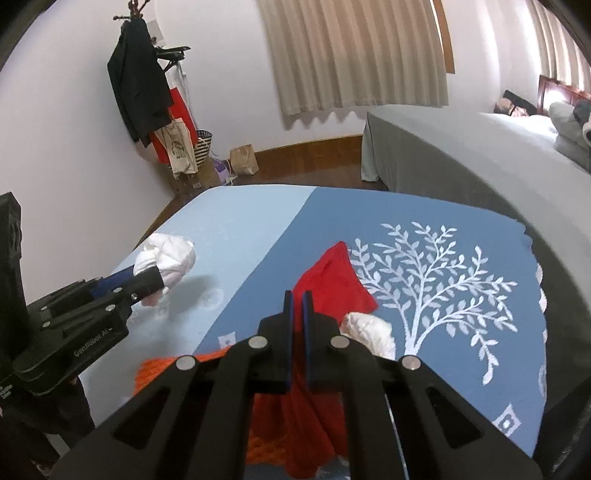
1. Estimate how far from the lens point 459,139 is. Answer in m.
0.60 m
2. Estimate how far from the lens point 261,124 is. Answer in m.
1.76 m
3. Estimate how far from the lens point 224,108 is. Answer in m.
1.64 m
4. Estimate how far from the lens point 353,132 is. Answer in m.
1.79 m
